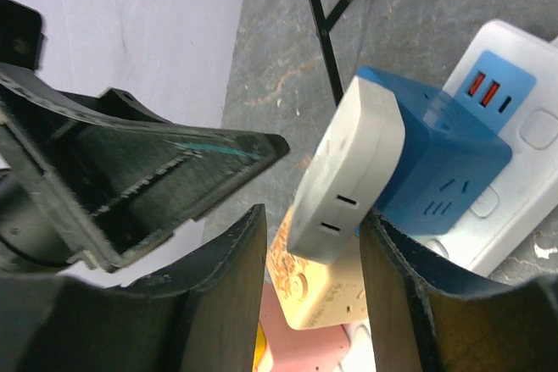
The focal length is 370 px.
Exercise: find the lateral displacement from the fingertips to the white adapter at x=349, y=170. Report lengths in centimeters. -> Just about 1.2 centimeters right.
